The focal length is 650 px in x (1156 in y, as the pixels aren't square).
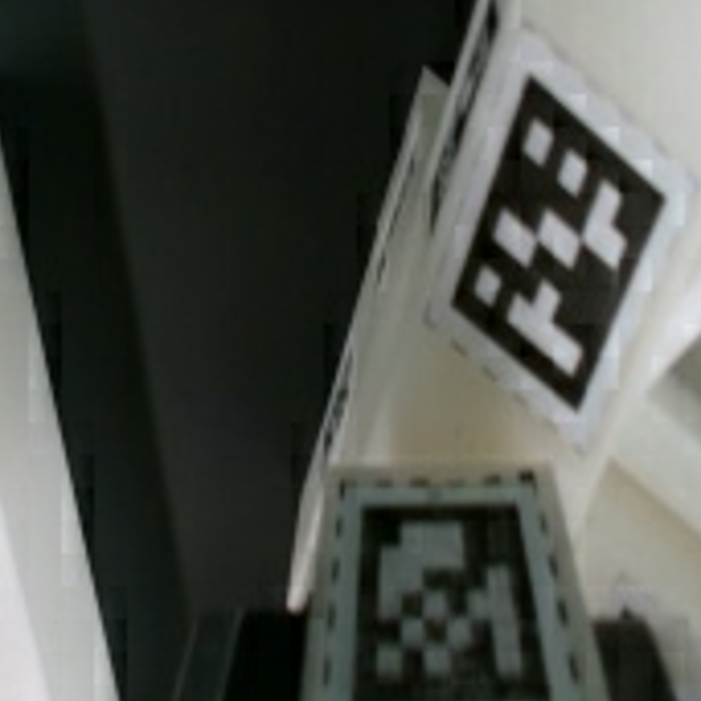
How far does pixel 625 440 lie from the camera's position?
3.75 inches

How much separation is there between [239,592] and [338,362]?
0.065 m

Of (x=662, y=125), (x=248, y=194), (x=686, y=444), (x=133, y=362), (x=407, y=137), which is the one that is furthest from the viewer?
(x=133, y=362)

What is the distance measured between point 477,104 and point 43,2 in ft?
0.525

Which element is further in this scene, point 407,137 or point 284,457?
point 284,457

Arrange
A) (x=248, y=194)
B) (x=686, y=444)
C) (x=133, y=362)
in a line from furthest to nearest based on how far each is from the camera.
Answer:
1. (x=133, y=362)
2. (x=248, y=194)
3. (x=686, y=444)

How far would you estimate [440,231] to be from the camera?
8.1 cm

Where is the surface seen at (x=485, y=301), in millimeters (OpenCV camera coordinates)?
(17, -4, 82)

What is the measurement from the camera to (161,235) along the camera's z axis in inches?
8.07

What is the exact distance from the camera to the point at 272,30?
0.183 metres

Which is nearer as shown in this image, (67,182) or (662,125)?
(662,125)

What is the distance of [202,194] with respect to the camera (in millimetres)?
199

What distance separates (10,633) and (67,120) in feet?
0.303

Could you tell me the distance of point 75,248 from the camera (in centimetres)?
21.0

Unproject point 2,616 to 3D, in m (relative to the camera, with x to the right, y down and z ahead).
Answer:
(-0.108, 0.047, 0.212)

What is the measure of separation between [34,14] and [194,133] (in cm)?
4.8

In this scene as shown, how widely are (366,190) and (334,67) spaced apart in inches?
0.87

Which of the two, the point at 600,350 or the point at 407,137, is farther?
the point at 407,137

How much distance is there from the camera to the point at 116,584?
0.243 m

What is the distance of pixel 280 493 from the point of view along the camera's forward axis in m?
0.223

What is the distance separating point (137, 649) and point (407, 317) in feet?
0.646

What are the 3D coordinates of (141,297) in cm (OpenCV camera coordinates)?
(-6.6, -1.0, 21.1)

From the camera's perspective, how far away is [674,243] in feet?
0.250
